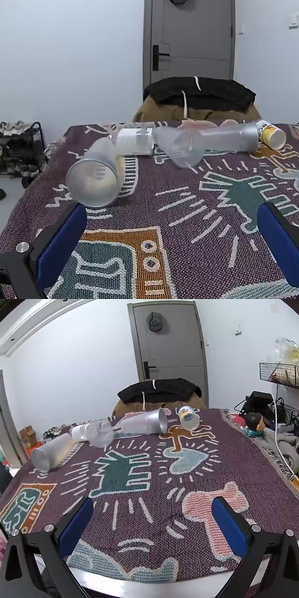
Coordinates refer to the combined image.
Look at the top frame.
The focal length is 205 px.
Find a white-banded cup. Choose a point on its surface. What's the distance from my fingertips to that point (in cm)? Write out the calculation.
Where the fingertips would meet: pixel (170, 196), depth ≈ 13.1 cm
White-banded cup: pixel (133, 141), depth ≈ 46.7 cm
Forward = object depth - fingertip depth = 46.7 - 13.1 = 33.6 cm
Right of the fingertips ≈ -8.5 cm
Down from the fingertips ≈ -3.8 cm
Distance = √(forward² + right² + down²) = √(33.6² + (-8.5)² + (-3.8)²) = 34.9 cm
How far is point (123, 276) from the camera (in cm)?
19.3
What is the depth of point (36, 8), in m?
1.253
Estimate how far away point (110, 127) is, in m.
0.604
